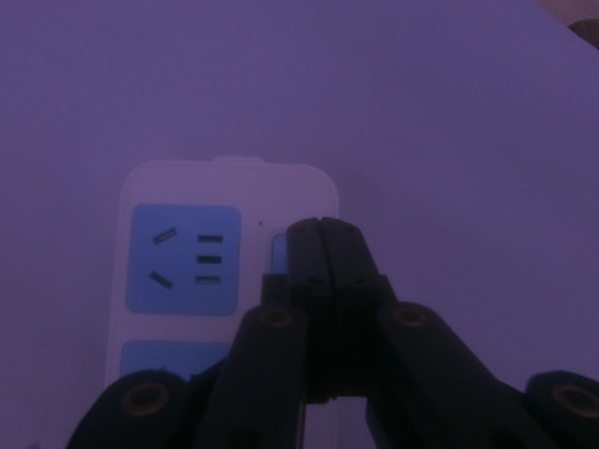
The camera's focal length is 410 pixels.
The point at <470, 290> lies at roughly 16.3 centimetres from the camera.
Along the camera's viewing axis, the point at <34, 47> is 16.3 centimetres out.
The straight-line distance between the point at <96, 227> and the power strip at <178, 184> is 4.8 centimetres.
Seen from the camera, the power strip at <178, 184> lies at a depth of 13.1 centimetres.
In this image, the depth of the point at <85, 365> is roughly 14.7 centimetres.
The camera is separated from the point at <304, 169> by 13.6 centimetres.
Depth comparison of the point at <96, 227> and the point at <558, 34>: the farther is the point at <558, 34>.
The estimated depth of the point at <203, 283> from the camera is 12.7 centimetres.
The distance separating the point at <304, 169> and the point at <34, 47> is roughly 12.7 centimetres.
